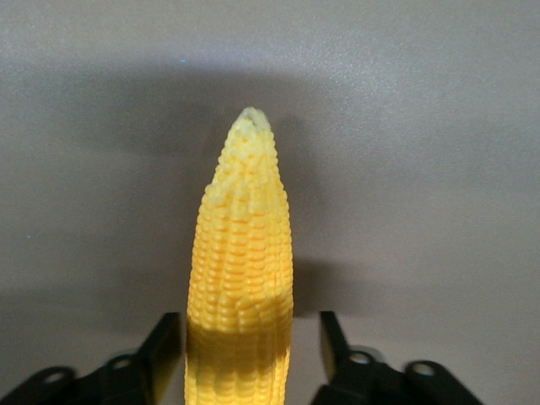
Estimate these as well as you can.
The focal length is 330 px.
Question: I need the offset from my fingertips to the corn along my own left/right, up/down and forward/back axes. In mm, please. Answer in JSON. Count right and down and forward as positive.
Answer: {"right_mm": -1, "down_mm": -36, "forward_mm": -40}

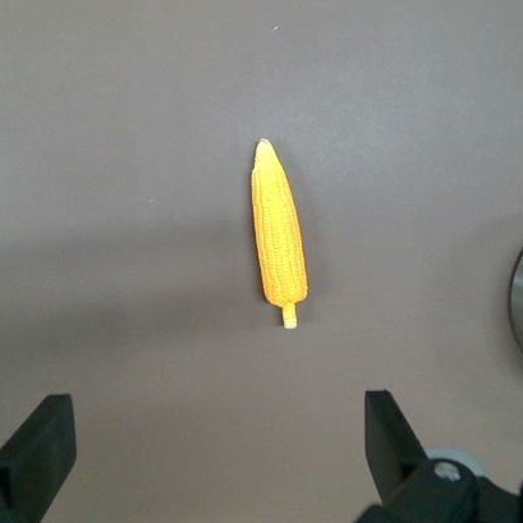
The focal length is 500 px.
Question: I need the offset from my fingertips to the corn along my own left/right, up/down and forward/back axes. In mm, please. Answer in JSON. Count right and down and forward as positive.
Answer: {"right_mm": 40, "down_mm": -4, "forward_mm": 359}

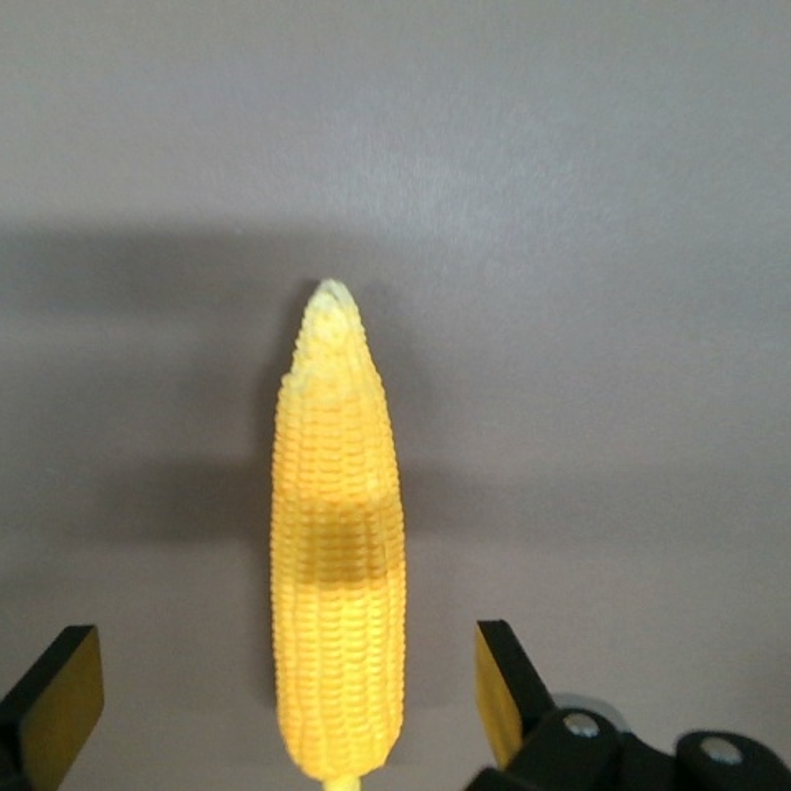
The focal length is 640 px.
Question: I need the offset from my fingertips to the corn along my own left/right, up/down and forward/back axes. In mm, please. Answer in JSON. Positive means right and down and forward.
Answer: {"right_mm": 13, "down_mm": -7, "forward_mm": 45}

